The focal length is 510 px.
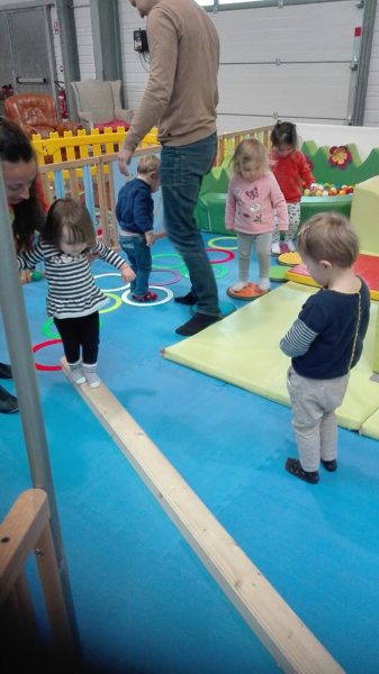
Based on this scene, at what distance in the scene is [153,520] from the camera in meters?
2.08

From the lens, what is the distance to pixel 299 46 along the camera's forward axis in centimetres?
797

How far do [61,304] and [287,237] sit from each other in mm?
3127

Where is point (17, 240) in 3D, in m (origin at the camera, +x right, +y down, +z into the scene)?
(-0.82, -0.46, 2.46)

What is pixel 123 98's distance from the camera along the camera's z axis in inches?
442

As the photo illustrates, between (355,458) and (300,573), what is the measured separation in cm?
69

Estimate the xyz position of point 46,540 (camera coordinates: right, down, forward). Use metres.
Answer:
(-0.31, 0.44, 1.12)

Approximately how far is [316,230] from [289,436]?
1.09 meters

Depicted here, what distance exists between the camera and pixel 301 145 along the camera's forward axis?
21.0 feet

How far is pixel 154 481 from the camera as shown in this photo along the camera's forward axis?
7.15 feet

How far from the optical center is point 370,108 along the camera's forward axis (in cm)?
748

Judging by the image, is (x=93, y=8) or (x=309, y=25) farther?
(x=93, y=8)

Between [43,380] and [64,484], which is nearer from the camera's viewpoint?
[64,484]

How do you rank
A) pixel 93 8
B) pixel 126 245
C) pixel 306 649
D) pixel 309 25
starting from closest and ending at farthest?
pixel 306 649, pixel 126 245, pixel 309 25, pixel 93 8

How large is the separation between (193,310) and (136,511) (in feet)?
6.40

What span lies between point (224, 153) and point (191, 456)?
15.3 ft

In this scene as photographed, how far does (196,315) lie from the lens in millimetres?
3588

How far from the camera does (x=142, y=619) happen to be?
5.57ft

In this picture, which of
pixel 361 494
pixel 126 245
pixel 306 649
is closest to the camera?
pixel 306 649

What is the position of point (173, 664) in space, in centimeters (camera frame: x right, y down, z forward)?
(-5, 100, 157)

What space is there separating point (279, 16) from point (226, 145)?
334 centimetres

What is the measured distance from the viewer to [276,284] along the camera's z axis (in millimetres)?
4324

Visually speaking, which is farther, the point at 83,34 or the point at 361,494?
the point at 83,34
